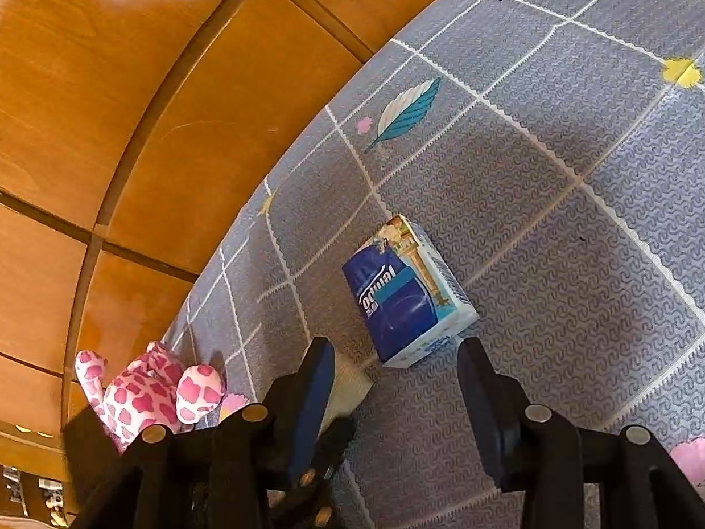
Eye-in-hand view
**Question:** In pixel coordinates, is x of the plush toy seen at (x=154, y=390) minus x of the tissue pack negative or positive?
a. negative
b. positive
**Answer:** a

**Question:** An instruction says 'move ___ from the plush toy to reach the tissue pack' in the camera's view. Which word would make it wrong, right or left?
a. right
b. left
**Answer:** b

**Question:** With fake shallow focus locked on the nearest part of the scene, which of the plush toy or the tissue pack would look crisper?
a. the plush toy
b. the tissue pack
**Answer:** b

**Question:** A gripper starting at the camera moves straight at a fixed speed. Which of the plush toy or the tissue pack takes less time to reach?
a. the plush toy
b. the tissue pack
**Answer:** b

